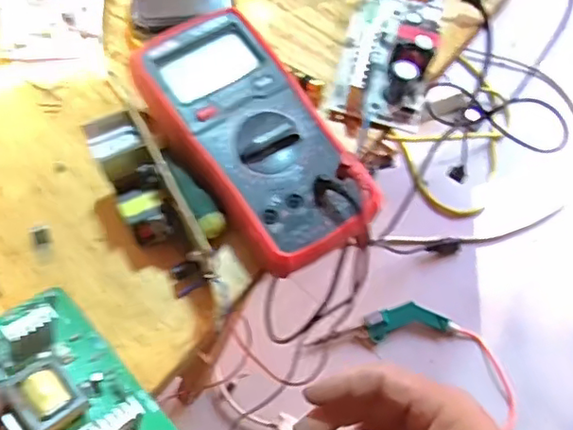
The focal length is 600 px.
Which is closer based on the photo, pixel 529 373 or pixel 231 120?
pixel 231 120

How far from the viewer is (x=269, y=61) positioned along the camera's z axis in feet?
1.32

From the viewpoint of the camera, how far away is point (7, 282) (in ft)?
1.27

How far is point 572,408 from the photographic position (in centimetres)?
89.0

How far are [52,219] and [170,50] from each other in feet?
0.45

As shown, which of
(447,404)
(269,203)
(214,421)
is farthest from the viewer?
(214,421)

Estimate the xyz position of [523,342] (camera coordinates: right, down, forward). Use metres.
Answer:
(0.367, 0.198, 0.925)

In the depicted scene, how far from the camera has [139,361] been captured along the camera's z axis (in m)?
0.36

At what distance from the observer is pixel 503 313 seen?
93.8 cm

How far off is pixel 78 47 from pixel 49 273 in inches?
6.97

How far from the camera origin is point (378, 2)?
0.48 metres

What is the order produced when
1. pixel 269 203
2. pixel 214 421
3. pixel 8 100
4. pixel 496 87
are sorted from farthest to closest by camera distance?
pixel 496 87 → pixel 214 421 → pixel 8 100 → pixel 269 203

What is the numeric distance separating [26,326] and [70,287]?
54 mm

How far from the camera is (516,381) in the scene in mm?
933

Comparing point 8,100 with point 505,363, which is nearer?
point 8,100

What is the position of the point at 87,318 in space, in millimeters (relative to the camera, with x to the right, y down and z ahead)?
(-121, 63, 375)

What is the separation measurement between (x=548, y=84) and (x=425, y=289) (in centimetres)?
45.1

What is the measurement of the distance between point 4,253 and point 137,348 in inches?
4.40

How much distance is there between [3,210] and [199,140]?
0.469ft

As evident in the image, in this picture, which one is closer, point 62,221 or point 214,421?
point 62,221

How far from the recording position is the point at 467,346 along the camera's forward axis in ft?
3.01

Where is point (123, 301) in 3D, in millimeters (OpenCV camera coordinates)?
(-101, 54, 381)

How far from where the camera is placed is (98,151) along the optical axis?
0.37m
